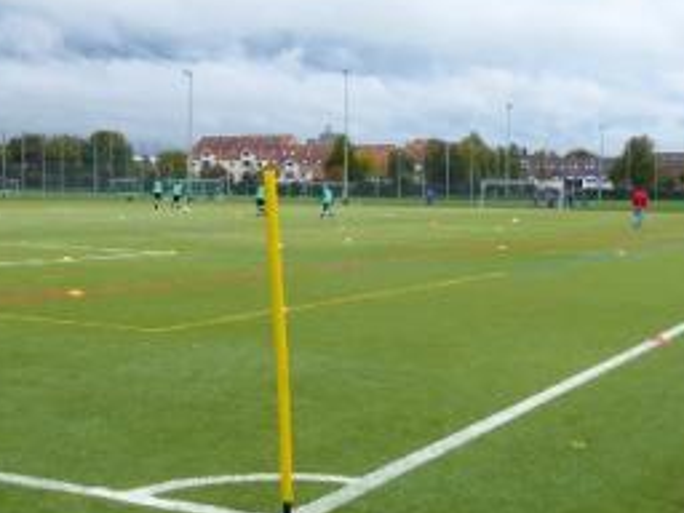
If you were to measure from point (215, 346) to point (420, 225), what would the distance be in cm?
3500

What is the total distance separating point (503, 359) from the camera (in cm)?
1157

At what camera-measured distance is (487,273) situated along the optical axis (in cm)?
2275

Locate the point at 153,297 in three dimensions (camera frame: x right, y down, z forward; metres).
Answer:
(-2.57, 0.57, 16.66)

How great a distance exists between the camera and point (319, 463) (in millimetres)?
7180

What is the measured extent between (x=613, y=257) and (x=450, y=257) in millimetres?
4156

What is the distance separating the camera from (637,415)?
8.99 meters

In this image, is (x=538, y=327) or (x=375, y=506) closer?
(x=375, y=506)

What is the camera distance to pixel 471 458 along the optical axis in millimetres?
7427

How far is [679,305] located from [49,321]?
8.76 metres

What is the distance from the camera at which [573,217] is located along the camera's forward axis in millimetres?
61824

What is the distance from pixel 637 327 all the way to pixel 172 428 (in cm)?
791

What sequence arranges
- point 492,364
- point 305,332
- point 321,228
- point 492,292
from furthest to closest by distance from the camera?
point 321,228 → point 492,292 → point 305,332 → point 492,364

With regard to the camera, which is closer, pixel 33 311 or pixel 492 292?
pixel 33 311

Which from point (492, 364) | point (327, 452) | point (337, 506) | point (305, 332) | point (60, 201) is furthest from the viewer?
point (60, 201)

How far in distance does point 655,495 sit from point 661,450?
1.15 metres

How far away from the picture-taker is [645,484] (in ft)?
22.9

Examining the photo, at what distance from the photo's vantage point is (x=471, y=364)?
11207 mm

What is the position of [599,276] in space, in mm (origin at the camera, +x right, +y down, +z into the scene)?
(4688, 363, 22607)

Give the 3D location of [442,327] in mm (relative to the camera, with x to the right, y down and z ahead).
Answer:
(1137, 806, 14066)

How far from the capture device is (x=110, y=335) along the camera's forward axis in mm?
12606

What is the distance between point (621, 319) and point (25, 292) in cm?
799

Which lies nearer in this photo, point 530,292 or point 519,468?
point 519,468
